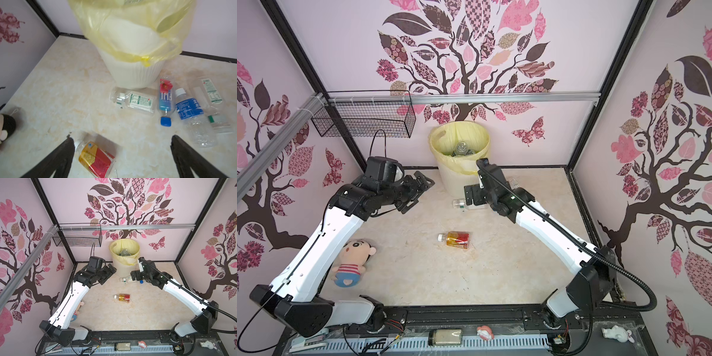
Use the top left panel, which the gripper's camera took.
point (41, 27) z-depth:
59.5 centimetres
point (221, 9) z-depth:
30.1 centimetres
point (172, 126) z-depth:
32.9 centimetres
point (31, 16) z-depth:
54.0 centimetres
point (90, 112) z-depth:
40.1 centimetres
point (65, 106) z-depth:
43.0 centimetres
